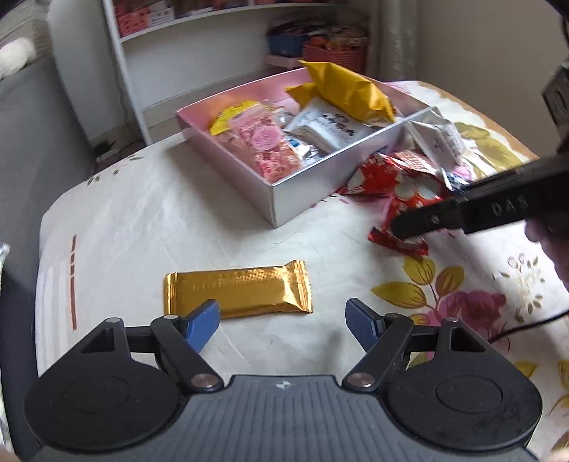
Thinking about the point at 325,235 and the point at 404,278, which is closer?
the point at 404,278

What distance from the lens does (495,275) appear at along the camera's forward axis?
0.564ft

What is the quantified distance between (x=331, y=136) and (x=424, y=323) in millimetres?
186

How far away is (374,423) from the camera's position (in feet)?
0.138

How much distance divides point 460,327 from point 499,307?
13.4 cm

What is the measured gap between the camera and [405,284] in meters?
0.179

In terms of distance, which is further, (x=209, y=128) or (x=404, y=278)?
(x=209, y=128)

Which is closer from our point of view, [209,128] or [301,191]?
[301,191]

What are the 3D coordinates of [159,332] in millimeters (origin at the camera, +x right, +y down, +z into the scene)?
(-43, 31, 81)

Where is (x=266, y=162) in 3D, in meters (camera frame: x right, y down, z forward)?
(-0.013, -0.064, 0.210)

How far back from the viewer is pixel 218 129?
0.806 feet

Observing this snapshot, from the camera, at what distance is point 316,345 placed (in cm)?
15.8

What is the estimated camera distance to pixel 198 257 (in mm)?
200

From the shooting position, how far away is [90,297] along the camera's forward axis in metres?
0.177

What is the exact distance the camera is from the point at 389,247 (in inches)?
7.83

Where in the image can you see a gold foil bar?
(237,291)

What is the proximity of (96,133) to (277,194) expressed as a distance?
1.048 m

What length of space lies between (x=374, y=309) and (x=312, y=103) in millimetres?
221
